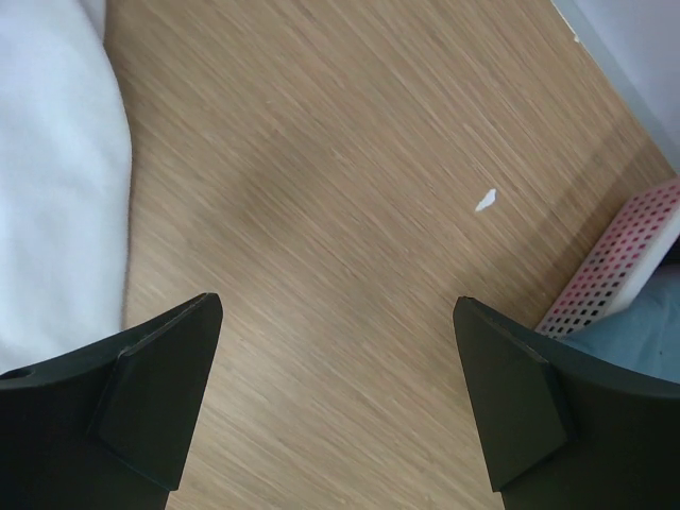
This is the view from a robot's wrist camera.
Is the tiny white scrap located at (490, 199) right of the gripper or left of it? Right, I think.
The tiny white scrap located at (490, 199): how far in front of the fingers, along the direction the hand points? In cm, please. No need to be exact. Approximately 21 cm.
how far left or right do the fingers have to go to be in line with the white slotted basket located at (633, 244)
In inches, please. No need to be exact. I'd say 10 in right.
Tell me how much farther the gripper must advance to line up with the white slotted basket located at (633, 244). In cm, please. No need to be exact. Estimated 16 cm.
